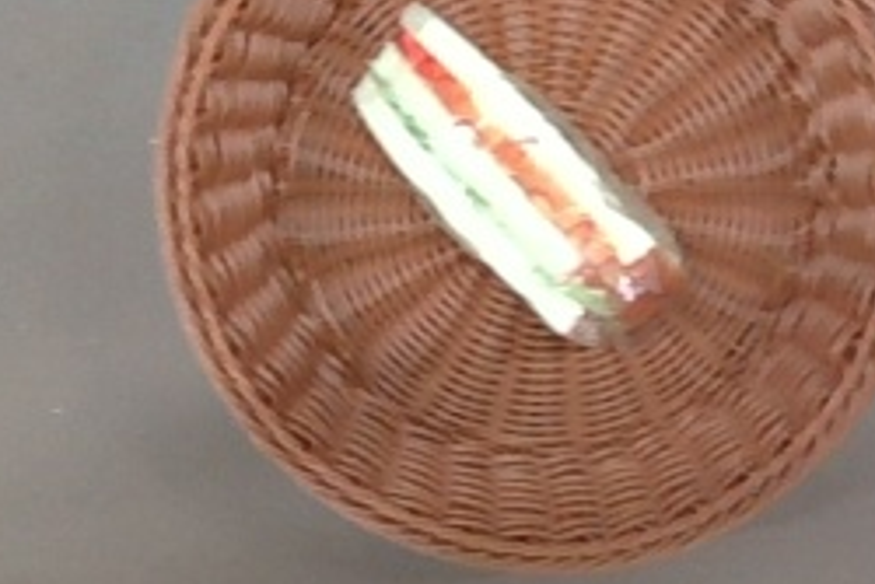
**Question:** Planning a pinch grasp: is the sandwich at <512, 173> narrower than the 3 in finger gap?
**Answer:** yes

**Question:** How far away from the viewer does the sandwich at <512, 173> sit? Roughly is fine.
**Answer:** The sandwich at <512, 173> is at a depth of 18 in.

